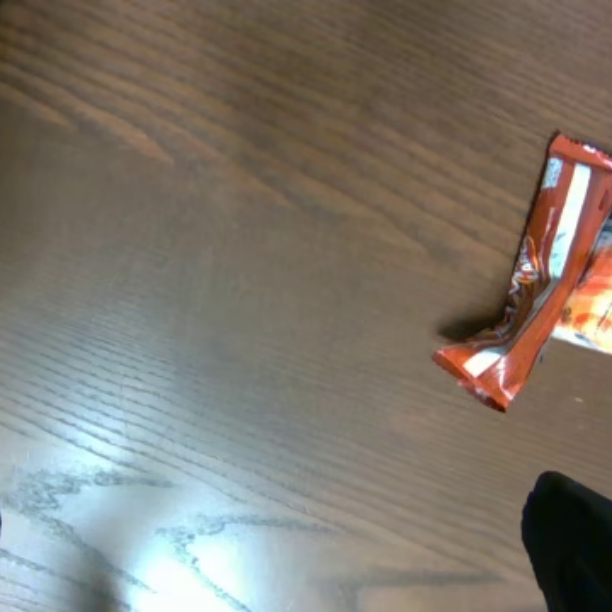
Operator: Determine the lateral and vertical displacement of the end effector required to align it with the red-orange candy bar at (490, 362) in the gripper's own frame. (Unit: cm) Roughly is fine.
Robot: Right by 13 centimetres and down by 9 centimetres
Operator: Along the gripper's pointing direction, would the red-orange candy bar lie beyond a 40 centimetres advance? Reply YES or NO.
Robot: NO
